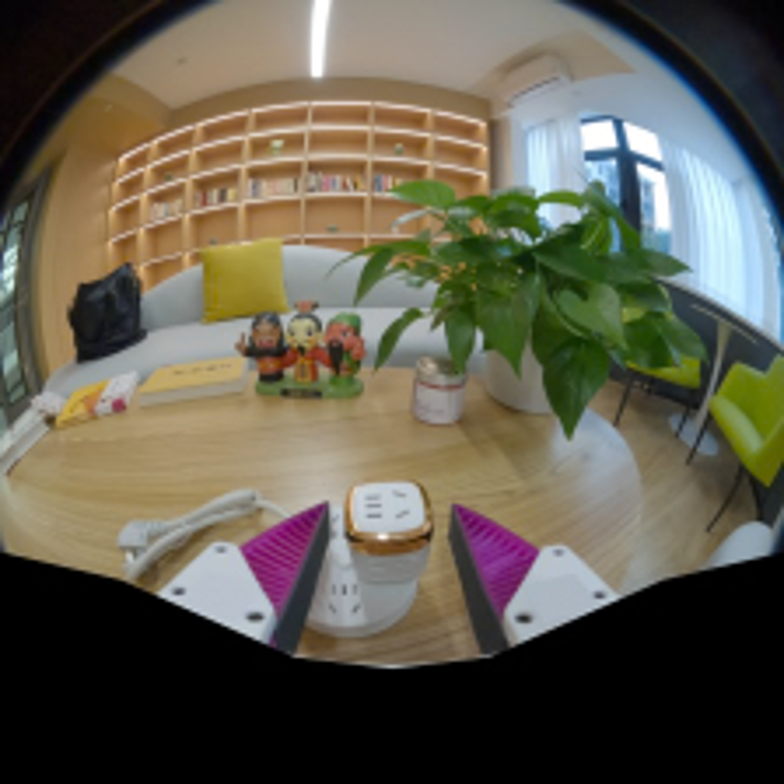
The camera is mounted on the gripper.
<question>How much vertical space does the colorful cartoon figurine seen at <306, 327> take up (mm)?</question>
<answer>130 millimetres.</answer>
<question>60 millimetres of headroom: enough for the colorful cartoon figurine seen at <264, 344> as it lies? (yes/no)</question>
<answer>No.</answer>
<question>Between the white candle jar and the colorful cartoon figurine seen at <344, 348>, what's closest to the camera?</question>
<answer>The white candle jar.</answer>
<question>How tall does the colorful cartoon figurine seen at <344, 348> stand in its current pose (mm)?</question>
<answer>110 millimetres.</answer>
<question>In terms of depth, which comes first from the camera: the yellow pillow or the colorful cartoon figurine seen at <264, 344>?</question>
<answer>The colorful cartoon figurine.</answer>
